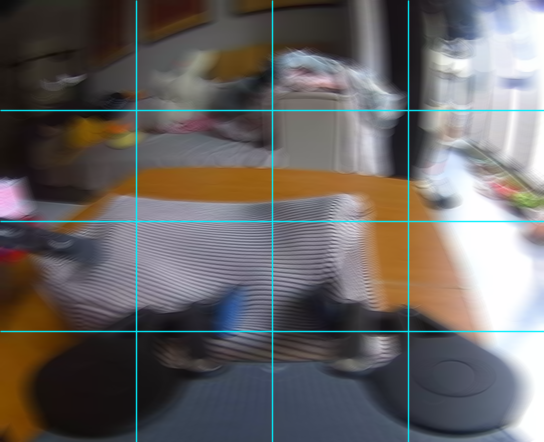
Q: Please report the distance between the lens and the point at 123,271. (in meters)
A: 0.147
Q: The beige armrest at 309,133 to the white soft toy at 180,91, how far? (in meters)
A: 1.068
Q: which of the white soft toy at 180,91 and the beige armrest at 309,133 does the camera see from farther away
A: white soft toy
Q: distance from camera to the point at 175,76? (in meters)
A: 1.350
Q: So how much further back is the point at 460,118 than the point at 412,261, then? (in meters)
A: 2.483
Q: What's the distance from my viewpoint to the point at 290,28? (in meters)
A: 1.238
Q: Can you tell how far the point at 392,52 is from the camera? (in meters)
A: 0.882
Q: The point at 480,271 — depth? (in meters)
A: 0.947
